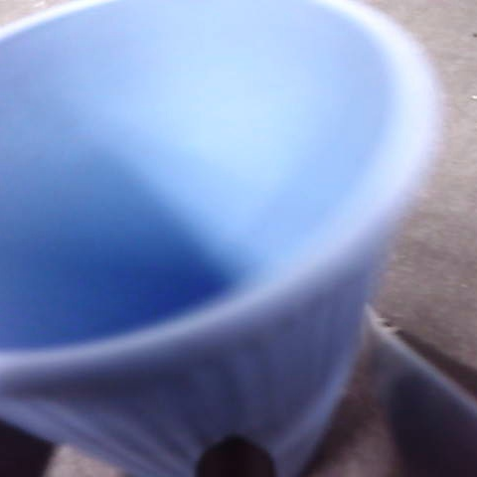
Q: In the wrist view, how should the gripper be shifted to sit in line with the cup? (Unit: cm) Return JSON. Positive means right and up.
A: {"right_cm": -1.9, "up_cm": 4.1}
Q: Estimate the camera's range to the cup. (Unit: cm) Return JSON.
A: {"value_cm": 12.0}
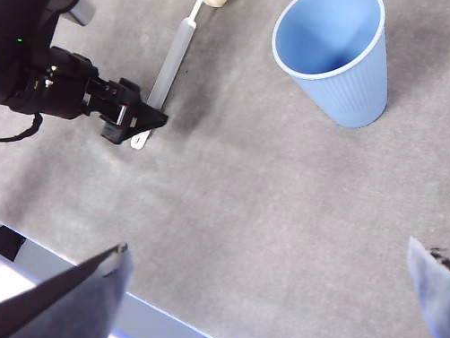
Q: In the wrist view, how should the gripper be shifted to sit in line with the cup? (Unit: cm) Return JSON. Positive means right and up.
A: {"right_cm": 4.7, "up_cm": 5.5}
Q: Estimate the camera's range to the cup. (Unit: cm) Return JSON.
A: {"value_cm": 35.4}
